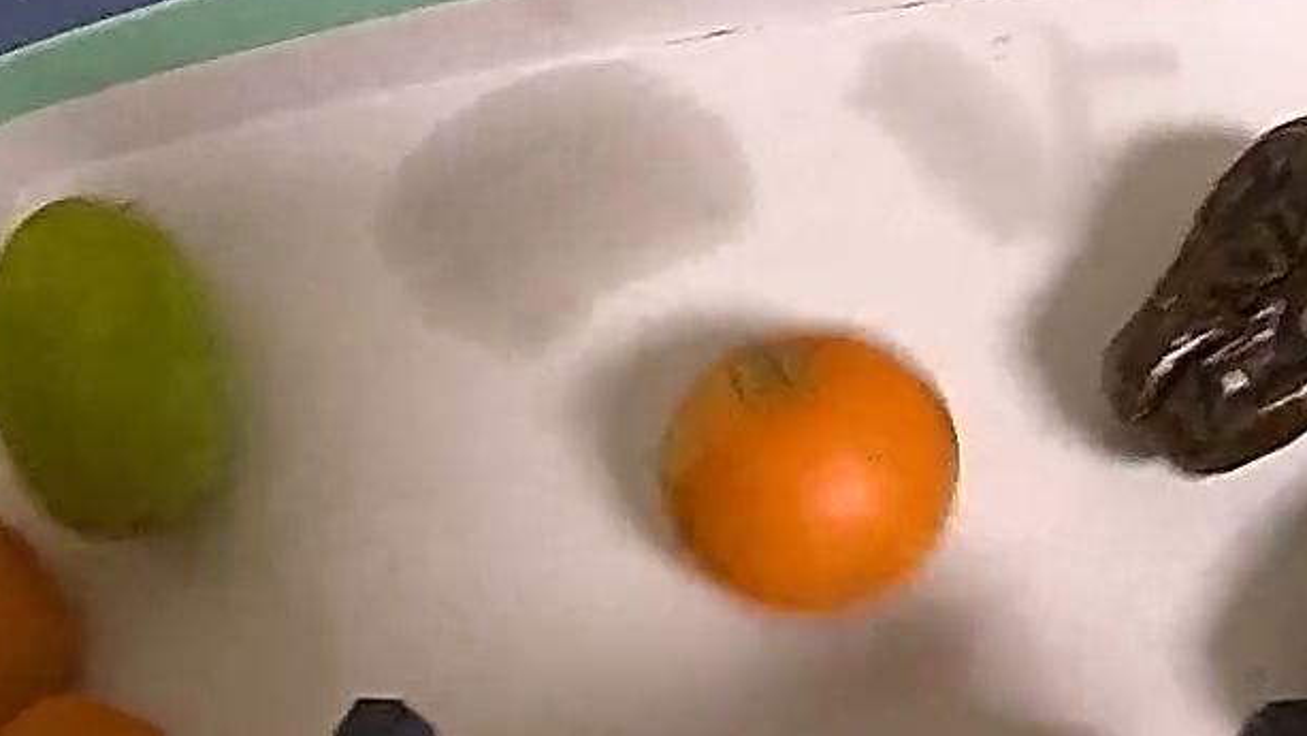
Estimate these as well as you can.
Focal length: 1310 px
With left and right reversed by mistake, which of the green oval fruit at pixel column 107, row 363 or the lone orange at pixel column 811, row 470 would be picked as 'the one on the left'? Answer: The lone orange.
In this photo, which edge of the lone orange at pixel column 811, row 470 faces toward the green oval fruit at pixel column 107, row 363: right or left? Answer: Left.
